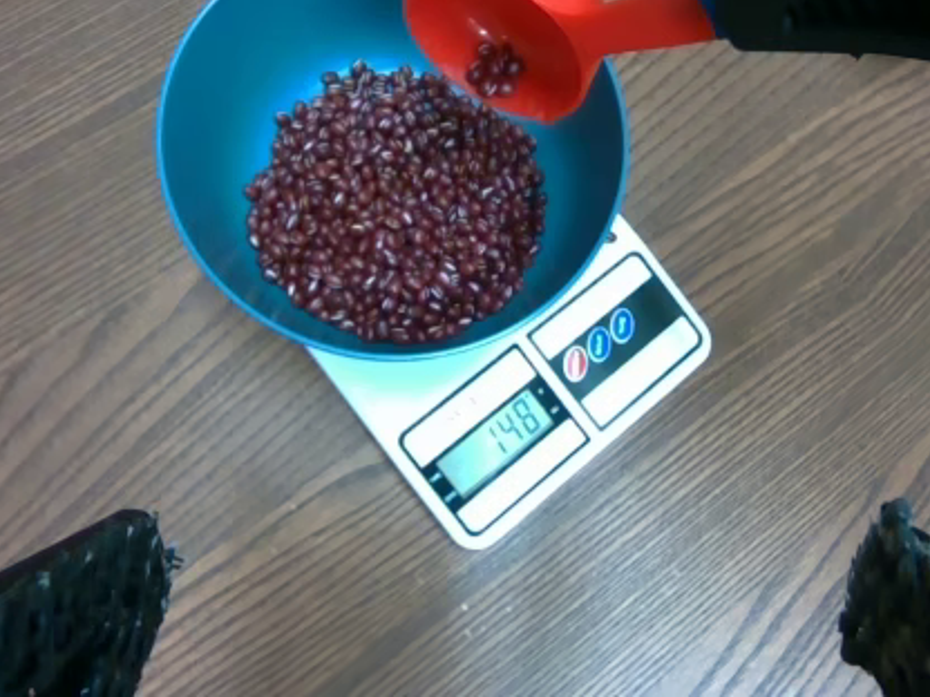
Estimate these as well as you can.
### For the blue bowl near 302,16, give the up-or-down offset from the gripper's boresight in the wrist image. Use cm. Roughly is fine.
Up 5 cm.

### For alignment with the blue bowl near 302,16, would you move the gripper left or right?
Left.

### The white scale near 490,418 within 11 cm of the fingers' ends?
Nope.

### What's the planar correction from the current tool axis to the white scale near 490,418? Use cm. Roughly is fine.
Left 1 cm; down 12 cm.

